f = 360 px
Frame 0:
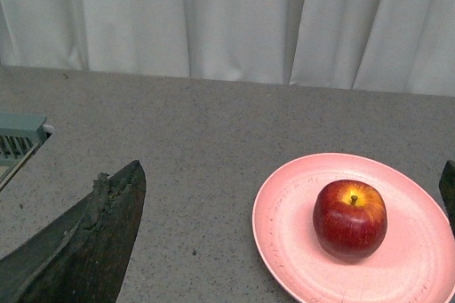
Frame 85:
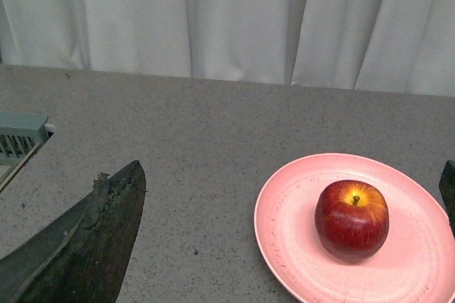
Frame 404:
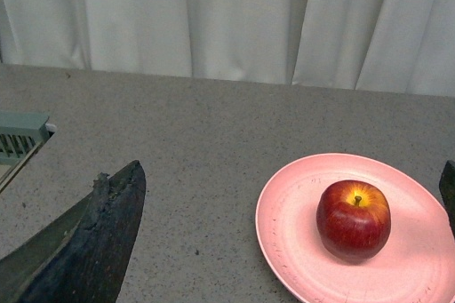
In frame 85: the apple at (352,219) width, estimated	2.9 inches
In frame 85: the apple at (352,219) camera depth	13.8 inches
